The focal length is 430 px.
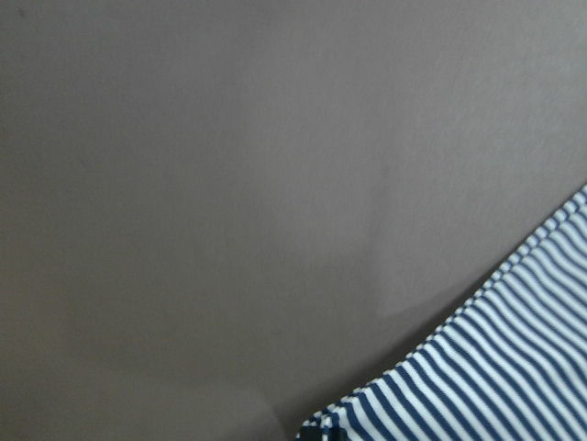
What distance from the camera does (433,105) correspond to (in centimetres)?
19.6

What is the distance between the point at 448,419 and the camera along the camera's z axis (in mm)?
168

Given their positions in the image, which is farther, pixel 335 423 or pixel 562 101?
pixel 562 101

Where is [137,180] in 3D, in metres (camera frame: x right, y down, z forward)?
(-0.067, -0.018, 0.183)

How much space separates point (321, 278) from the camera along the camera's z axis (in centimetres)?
18.5

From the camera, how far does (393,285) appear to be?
0.187m

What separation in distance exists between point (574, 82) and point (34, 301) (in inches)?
10.33

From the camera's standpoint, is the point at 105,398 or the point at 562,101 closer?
the point at 105,398

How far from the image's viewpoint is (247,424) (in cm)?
17.7

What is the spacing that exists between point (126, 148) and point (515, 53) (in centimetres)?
18.5

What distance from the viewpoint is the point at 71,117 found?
0.603 ft

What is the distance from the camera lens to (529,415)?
171 millimetres

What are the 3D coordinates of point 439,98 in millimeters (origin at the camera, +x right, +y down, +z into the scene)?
(67, -57, 197)

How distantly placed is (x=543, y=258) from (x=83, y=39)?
226 mm

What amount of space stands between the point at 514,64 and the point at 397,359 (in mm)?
147

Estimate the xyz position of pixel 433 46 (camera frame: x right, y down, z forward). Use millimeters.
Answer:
(65, -82, 199)

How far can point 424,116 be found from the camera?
0.196 metres

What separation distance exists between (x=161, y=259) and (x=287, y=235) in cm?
5.4

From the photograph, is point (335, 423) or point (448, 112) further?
point (448, 112)

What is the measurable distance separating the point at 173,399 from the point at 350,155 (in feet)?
0.421

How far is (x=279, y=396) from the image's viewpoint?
0.179 metres
